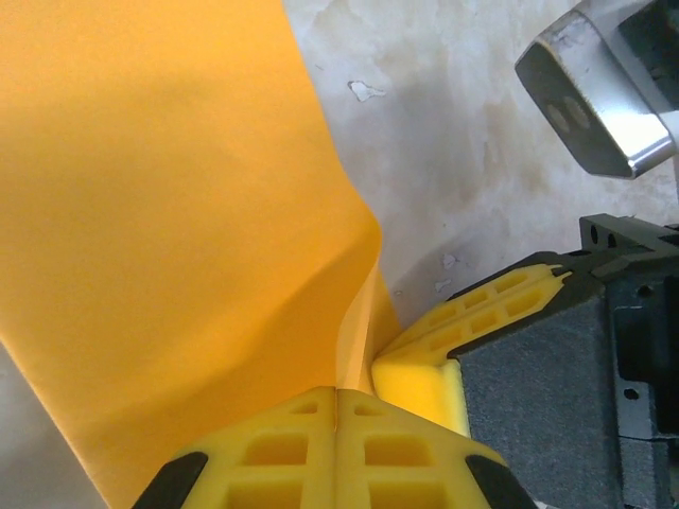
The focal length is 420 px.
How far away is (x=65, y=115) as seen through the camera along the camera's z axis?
0.286ft

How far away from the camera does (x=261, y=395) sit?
0.112 metres

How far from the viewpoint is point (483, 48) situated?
0.622ft

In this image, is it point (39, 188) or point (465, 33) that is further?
point (465, 33)

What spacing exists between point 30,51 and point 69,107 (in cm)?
1.2

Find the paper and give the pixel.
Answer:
[159,212]

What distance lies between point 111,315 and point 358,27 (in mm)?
119

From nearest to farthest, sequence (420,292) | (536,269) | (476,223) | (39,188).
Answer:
(39,188) < (536,269) < (420,292) < (476,223)

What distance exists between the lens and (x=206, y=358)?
0.334ft

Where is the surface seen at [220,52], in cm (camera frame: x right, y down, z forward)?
(-3.0, -5.4, 10.9)

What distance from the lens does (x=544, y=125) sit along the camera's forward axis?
0.740 ft

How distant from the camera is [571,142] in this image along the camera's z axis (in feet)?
0.396

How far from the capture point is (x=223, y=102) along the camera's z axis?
0.110m

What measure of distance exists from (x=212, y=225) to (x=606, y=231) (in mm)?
120

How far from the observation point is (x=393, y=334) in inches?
5.69

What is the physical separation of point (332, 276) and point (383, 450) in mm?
63

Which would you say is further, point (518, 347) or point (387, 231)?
point (387, 231)

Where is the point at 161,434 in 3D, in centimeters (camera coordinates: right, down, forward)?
(-3.9, 4.0, 9.5)
